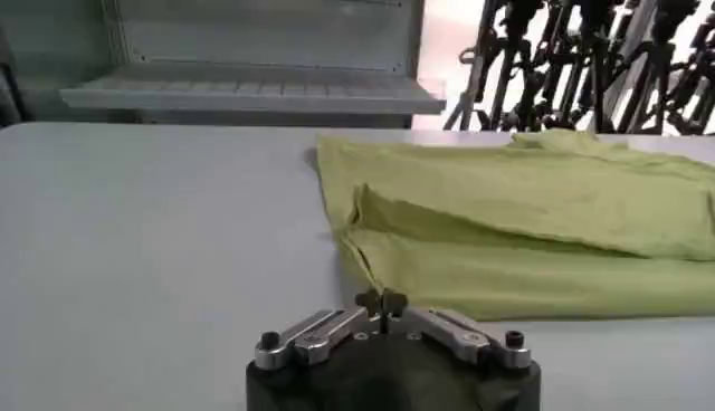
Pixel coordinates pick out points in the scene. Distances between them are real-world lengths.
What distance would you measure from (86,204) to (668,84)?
1.683 m

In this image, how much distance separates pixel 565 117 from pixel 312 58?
0.844m

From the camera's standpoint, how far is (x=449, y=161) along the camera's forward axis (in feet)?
1.389

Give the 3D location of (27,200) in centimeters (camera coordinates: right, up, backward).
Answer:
(-26.6, 0.8, -29.3)

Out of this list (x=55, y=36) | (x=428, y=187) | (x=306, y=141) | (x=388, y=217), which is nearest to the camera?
(x=388, y=217)

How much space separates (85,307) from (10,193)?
7.07 inches

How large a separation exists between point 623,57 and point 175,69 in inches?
58.06

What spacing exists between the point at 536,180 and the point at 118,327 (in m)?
0.392

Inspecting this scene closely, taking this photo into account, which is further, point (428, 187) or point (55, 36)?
point (55, 36)

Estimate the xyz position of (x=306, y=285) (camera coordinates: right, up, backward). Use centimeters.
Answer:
(-3.2, -4.7, -23.0)

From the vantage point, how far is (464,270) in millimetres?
251

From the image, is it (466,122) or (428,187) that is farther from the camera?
(466,122)

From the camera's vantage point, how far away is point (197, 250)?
0.829ft

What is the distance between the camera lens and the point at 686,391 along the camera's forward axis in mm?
180

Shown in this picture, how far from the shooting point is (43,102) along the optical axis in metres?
0.768

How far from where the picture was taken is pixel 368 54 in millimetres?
1208

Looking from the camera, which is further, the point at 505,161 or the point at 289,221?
the point at 505,161

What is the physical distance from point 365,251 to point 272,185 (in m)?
0.130

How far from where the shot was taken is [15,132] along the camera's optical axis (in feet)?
1.368

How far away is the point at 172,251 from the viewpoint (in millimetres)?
250

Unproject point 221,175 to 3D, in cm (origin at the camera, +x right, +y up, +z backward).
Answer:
(-13.2, 3.3, -35.6)

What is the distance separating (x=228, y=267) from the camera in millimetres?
240

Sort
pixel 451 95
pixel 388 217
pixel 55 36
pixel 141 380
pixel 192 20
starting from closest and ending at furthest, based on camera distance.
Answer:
pixel 141 380 → pixel 388 217 → pixel 55 36 → pixel 192 20 → pixel 451 95
